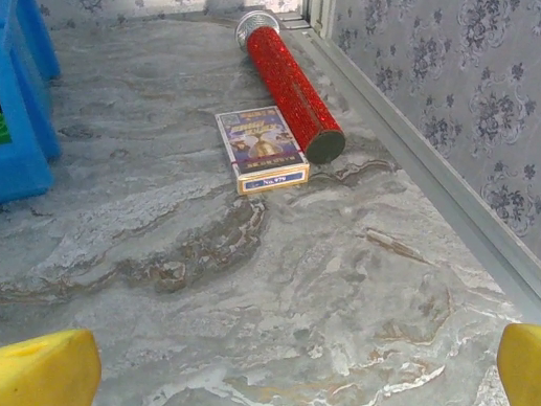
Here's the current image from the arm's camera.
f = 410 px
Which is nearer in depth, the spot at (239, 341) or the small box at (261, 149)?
the spot at (239, 341)

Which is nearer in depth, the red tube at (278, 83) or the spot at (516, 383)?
the spot at (516, 383)

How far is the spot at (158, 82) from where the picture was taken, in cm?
44 cm

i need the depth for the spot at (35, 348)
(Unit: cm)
8 cm

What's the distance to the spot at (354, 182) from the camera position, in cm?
34 cm

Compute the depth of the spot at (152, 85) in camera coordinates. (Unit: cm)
44 cm

